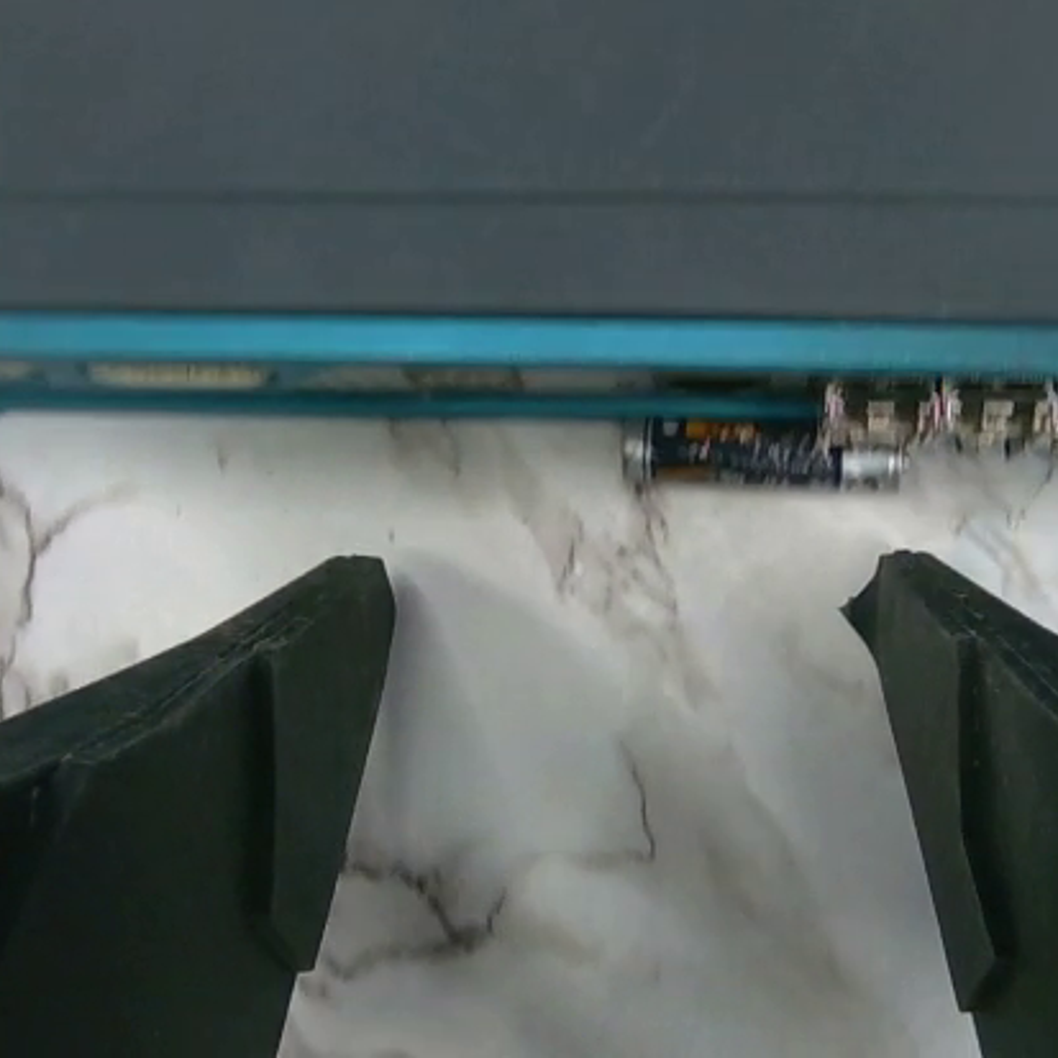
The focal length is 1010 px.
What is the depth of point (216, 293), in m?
0.12
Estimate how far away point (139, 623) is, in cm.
16.0
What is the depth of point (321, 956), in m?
0.15
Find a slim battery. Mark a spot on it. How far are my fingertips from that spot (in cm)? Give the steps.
Where the fingertips would meet: at (629, 582), depth ≈ 14.9 cm
Slim battery: at (667, 449), depth ≈ 15.4 cm
Ahead = object depth − fingertip depth = 15.4 − 14.9 = 0.5 cm
Right of the fingertips ≈ 0.6 cm
Down from the fingertips ≈ -2.0 cm
Distance = √(ahead² + right² + down²) = √(0.5² + 0.6² + (-2.0)²) = 2.1 cm
